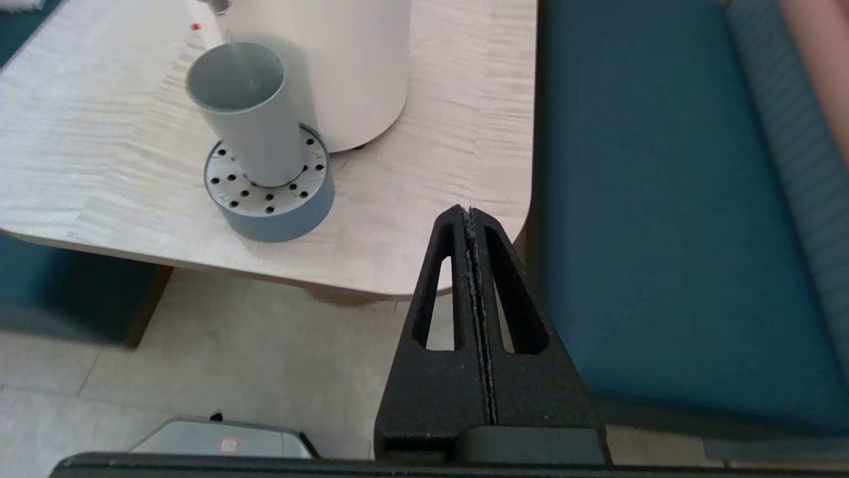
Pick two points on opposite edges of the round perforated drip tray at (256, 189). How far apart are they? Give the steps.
Physical span ~ 11.1 cm
Opposite edges: (213, 199), (329, 175)
Span in the image = sqrt((329 - 213)**2 + (199 - 175)**2) = 118 px
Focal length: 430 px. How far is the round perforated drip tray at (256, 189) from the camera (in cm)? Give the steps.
Depth = focal length * physical span / span in the image = 430 * 11.1 / 118 = 40.4 cm
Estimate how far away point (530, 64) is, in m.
0.568
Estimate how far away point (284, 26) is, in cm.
35.1
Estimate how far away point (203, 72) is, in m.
0.340
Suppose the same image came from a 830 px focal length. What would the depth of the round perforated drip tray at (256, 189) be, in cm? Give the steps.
Depth = focal length * physical span / span in the image = 830 * 11.1 / 118 = 78.1 cm
